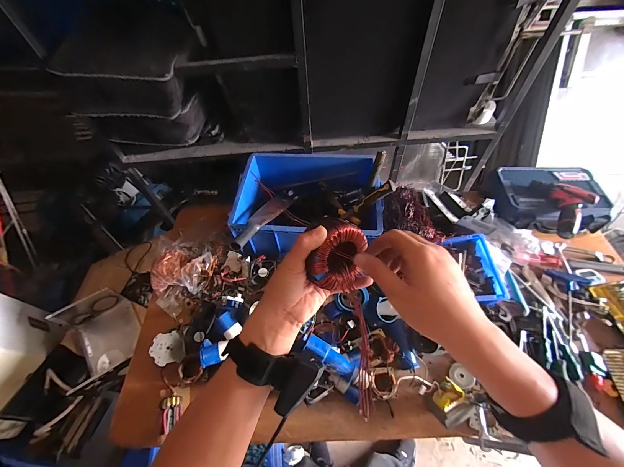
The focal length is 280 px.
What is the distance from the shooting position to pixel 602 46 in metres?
1.521

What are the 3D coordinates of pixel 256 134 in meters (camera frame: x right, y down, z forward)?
(-0.217, -0.386, 1.072)

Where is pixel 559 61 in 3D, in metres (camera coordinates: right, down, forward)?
(1.281, -0.892, 1.426)

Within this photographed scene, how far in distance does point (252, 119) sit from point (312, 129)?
23.2 centimetres

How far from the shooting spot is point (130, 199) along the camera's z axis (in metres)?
1.493

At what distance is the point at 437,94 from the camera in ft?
3.100

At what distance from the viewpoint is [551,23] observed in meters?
0.795

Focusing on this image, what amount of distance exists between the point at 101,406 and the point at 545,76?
2569 millimetres

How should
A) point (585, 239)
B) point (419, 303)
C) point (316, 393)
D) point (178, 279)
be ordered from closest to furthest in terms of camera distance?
1. point (419, 303)
2. point (316, 393)
3. point (178, 279)
4. point (585, 239)

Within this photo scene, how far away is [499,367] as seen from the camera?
0.722 ft

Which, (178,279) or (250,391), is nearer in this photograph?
(250,391)

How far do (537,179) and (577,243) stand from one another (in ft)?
0.954

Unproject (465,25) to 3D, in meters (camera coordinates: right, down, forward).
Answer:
(0.438, -0.593, 0.783)

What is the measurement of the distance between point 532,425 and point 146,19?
1222 millimetres

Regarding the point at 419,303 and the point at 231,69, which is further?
the point at 231,69

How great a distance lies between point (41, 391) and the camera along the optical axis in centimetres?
103.4

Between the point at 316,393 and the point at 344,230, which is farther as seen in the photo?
the point at 316,393

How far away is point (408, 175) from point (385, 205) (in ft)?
2.375

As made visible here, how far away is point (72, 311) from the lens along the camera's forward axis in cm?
105.8

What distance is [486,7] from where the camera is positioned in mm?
756

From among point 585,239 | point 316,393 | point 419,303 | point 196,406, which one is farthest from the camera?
point 585,239

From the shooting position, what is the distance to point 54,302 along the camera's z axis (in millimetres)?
1320

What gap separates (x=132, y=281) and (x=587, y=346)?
66.86 inches
